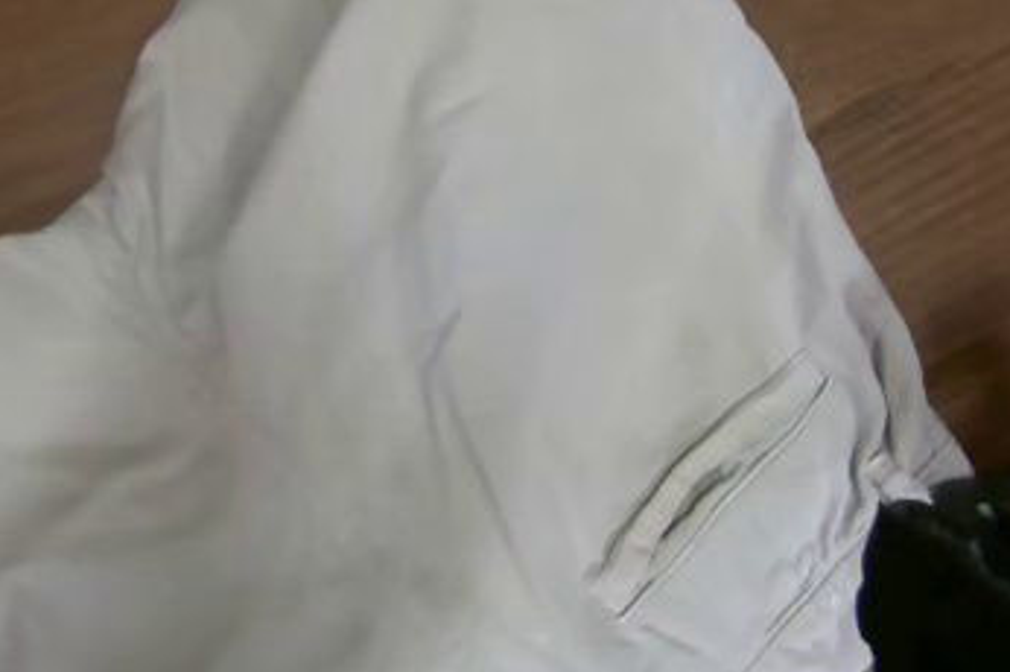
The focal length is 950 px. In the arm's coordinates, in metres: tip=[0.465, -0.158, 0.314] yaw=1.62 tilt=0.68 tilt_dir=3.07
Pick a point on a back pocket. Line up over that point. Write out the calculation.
Back pocket: pixel (754, 512)
Spot straight below the gripper: (342, 437)
Error right in the picture ≈ 0.181 m
Error up in the picture ≈ -0.032 m
Picture right, in the arm's axes = (cos(yaw), sin(yaw)) = (cos(1.62), sin(1.62)) = (-0.049, 0.999)
Picture up, in the arm's axes = (-sin(yaw), cos(yaw)) = (-0.999, -0.049)
Move = error right × picture right + error up × picture up = 0.181 × (-0.049, 0.999) + (-0.032) × (-0.999, -0.049) = (0.023, 0.182) m
Goal = tip + move = (0.465, -0.158) + (0.023, 0.182) = (0.488, 0.024) m
Distance to move = √(0.023² + 0.182²) = 0.183 m
Lined up before the move (within 0.02 m)? 0.183 ≥ 0.02, so no
